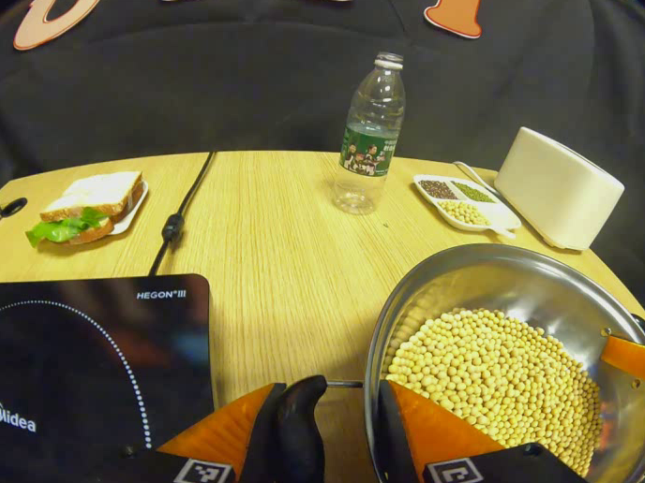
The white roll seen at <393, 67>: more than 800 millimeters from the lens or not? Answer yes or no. I can't see the white roll here.
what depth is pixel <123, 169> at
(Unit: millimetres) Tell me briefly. I'd say 434 millimeters.
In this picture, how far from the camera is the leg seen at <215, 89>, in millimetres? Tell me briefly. This image doesn't seem to have a leg in it.
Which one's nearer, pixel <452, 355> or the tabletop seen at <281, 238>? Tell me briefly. Pixel <452, 355> is nearer the lens.
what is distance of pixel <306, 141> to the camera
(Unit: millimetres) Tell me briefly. I'd estimate 567 millimeters.
